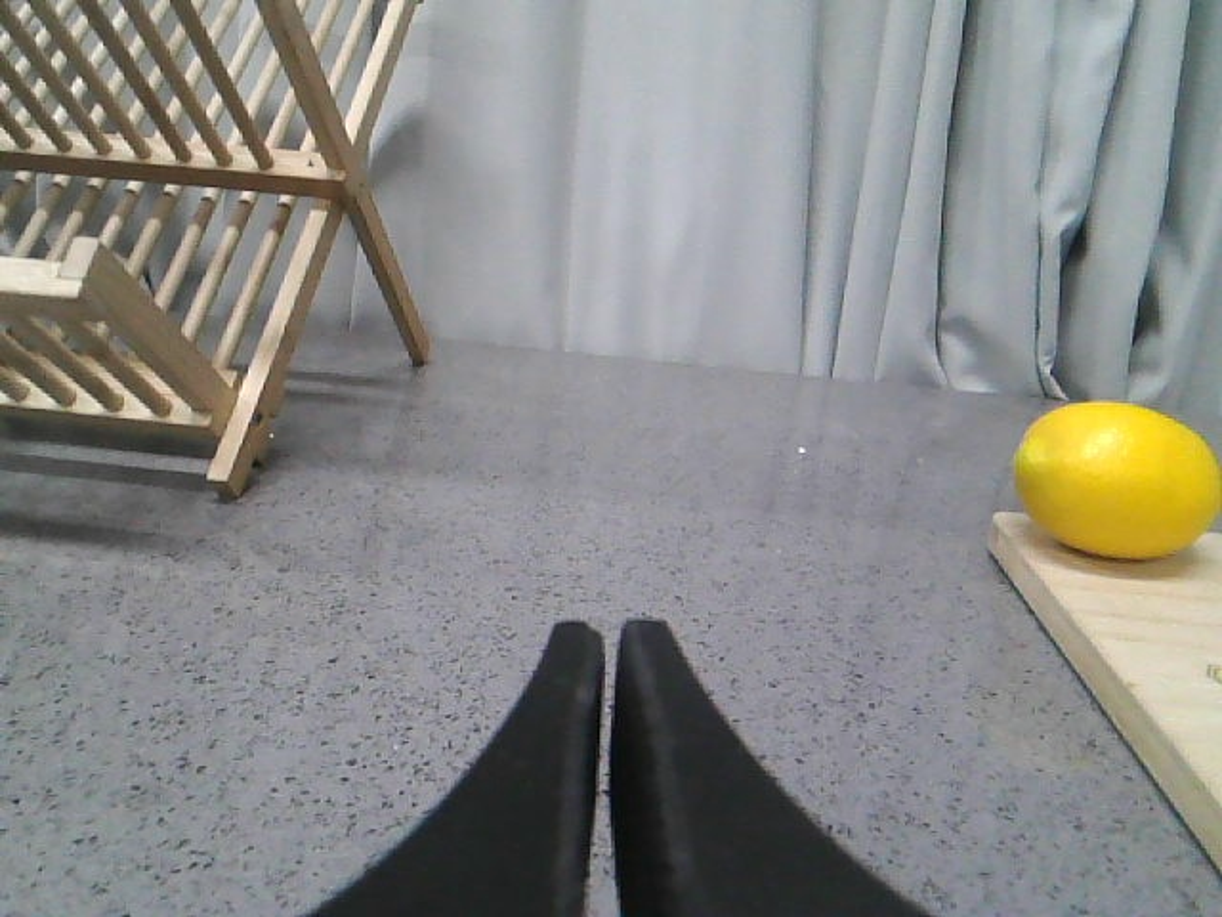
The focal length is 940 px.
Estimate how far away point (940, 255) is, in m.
0.739
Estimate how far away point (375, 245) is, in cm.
57.0
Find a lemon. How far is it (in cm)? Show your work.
Position in the image: (1117, 480)
Opposite edges: (1117, 402), (1117, 558)
Size in pixels = 558 − 402 = 156 px
True size ≈ 6.3 cm
Distance from the camera = focal length × true size ÷ size in pixels = 940 × 6.3 ÷ 156 = 38.0 cm
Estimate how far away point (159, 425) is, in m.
0.434
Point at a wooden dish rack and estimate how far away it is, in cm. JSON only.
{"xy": [182, 201], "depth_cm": 58.3}
